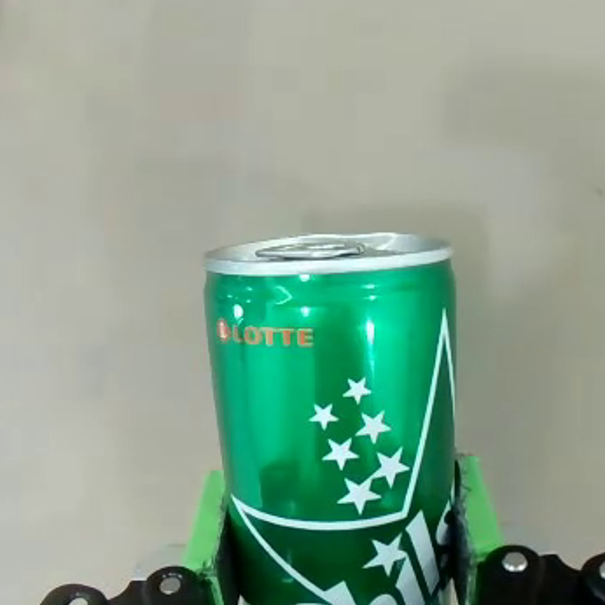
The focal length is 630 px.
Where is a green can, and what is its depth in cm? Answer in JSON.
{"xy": [331, 326], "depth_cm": 10.6}
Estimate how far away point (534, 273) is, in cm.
16.9
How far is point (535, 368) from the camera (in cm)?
17.5
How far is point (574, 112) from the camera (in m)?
0.15
